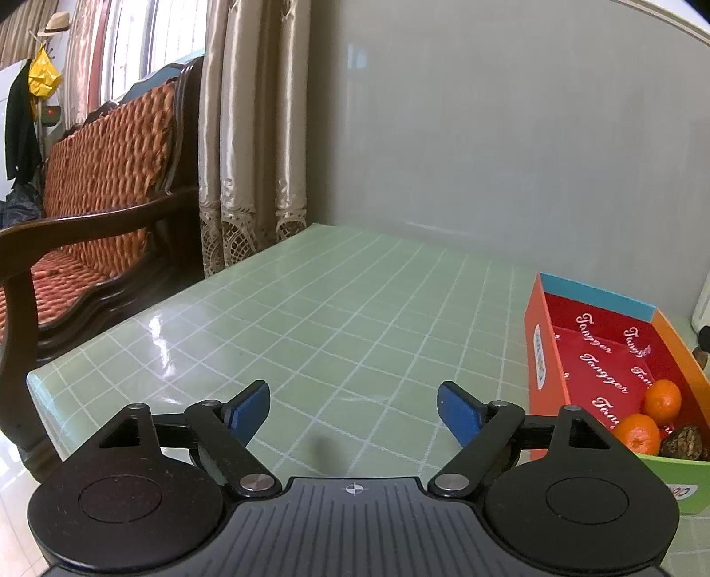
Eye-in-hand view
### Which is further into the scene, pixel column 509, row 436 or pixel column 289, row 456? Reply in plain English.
Pixel column 289, row 456, it's more distant.

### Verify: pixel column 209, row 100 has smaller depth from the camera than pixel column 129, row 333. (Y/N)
N

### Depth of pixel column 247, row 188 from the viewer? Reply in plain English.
Looks like 22.3in.

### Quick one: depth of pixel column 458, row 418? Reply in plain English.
I'd estimate 4.5in.

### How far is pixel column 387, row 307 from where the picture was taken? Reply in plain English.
Depth: 13.8in.

